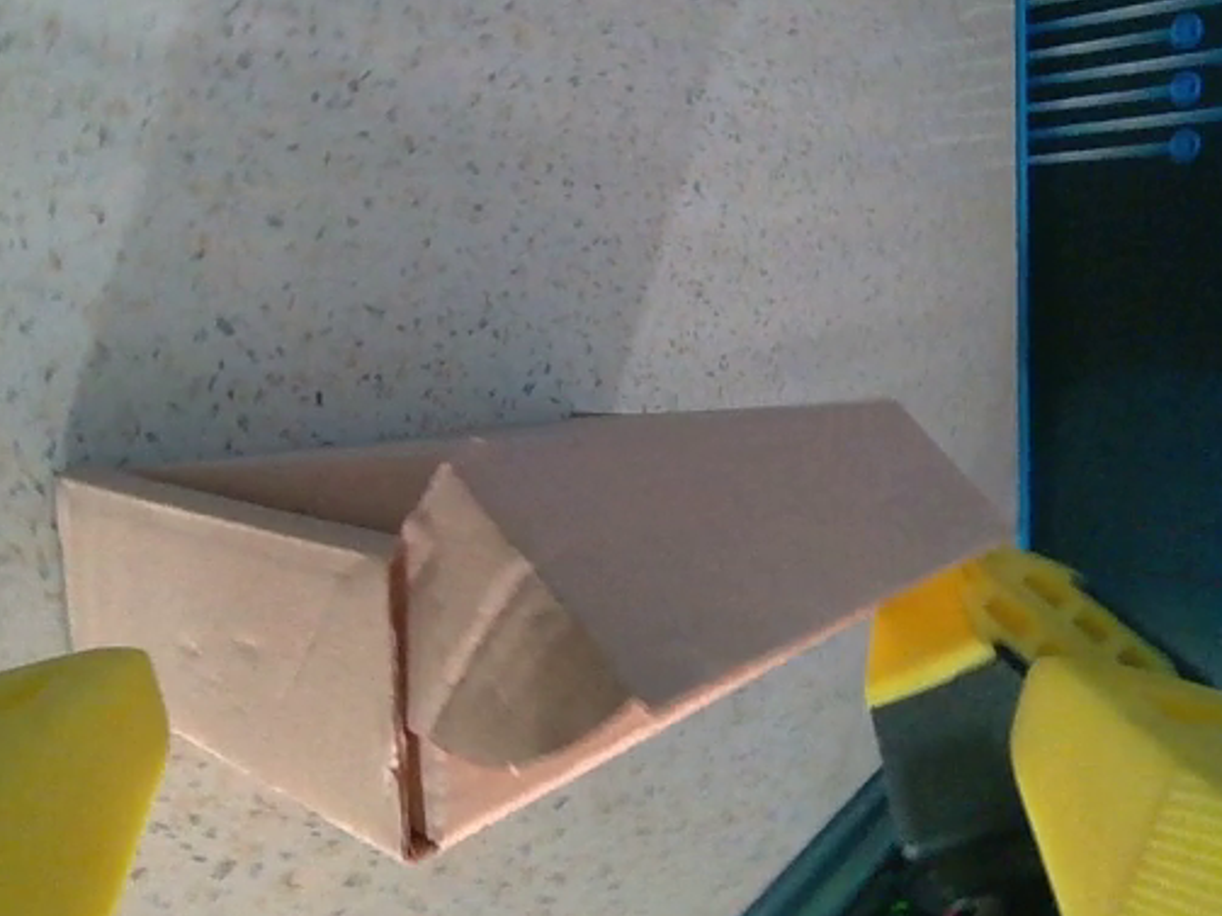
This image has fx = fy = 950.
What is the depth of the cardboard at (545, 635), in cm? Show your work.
Physical span ≈ 4.4 cm
Endpoints: (523, 429), (562, 784)
Apparent span = sqrt((562 - 523)^2 + (784 - 429)^2) = 357 px
Depth = focal length * physical span / apparent span = 950 * 4.4 / 357 = 11.7 cm
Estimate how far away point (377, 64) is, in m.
0.234
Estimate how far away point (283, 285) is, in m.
0.215
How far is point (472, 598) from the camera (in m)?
0.109
